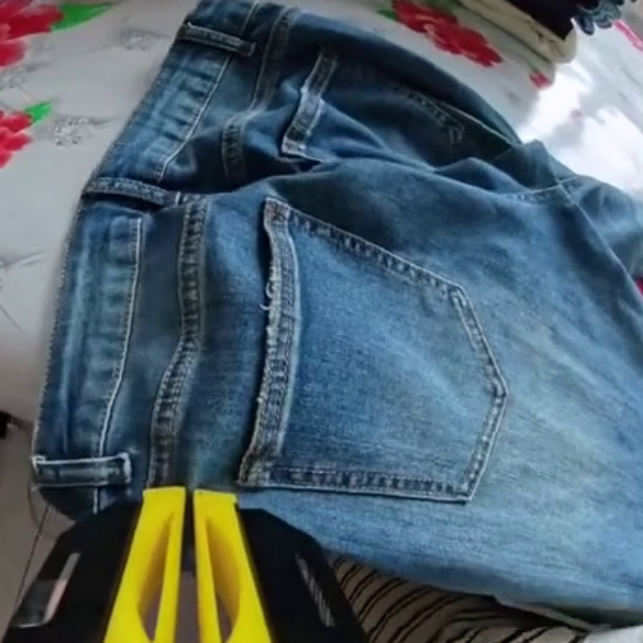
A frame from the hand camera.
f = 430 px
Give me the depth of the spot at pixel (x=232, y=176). Approximately 262 mm
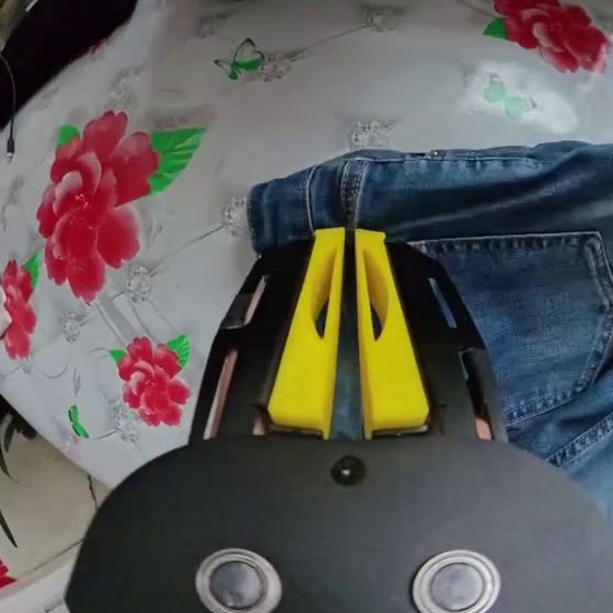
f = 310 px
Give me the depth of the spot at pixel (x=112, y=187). Approximately 245 mm
